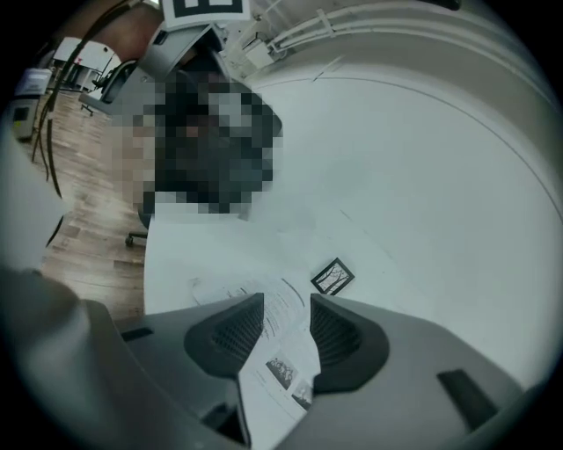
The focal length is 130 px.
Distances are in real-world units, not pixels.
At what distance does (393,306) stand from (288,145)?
1.16 metres

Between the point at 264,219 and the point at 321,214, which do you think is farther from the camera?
the point at 264,219

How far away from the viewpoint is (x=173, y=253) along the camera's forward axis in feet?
0.70

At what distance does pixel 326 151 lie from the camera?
73.2cm

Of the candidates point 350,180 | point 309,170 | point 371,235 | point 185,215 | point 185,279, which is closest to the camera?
point 185,279

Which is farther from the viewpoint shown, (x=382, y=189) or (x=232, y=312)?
(x=382, y=189)

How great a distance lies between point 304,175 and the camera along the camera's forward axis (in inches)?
30.62

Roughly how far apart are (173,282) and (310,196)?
689 millimetres

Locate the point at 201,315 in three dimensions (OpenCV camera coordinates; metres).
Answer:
(-0.046, 0.051, 0.060)

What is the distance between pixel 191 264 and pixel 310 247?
521 mm

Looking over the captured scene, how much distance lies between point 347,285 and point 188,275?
0.56m

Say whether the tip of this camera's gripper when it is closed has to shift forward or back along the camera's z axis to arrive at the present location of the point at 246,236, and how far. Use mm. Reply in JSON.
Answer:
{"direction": "forward", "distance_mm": 367}

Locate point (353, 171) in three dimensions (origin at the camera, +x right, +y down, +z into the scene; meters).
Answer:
(0.362, -0.288, 0.613)

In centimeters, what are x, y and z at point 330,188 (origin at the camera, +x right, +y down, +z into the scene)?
(24.8, -20.5, 66.4)

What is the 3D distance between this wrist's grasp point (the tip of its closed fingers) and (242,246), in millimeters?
322

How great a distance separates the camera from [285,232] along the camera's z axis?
745 mm

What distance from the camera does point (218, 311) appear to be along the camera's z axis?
0.225ft

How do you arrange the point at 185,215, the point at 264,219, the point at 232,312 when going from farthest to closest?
1. the point at 264,219
2. the point at 185,215
3. the point at 232,312

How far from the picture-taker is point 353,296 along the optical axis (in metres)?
0.48

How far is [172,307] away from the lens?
14.6 centimetres

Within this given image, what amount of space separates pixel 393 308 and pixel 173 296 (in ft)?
2.20

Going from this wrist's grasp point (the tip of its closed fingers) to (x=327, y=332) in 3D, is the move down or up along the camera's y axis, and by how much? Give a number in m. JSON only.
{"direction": "down", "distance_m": 0.020}

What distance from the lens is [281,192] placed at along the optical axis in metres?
0.84

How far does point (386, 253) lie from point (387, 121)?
76.8 centimetres

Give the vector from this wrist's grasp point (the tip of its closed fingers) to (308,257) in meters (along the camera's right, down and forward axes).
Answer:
(0.129, 0.093, 0.528)

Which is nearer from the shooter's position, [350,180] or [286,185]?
[350,180]

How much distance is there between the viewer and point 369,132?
600 millimetres
